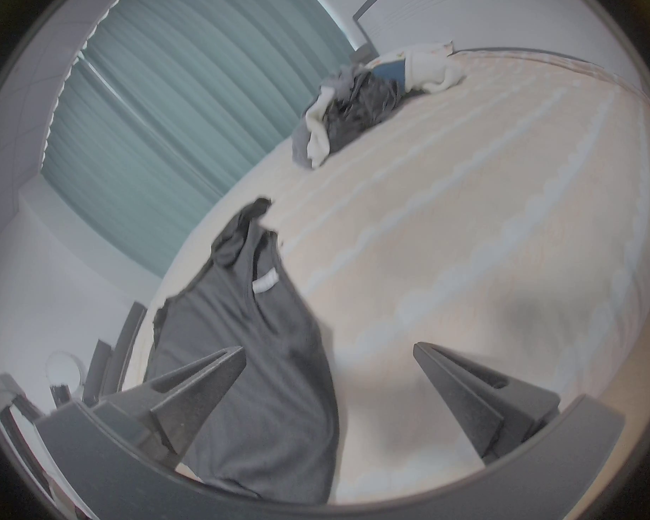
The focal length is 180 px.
nearer of pixel [216, 330] and pixel [459, 148]: pixel [459, 148]
nearer of pixel [193, 266] and pixel [457, 273]: pixel [457, 273]
nearer of pixel [165, 266] and pixel [360, 322]: pixel [360, 322]
pixel [314, 320] range from camera (mm): 137
line length pixel [165, 266] to pixel [360, 322] (mm): 2827
distance pixel [457, 273] to pixel [193, 266] (mm): 672
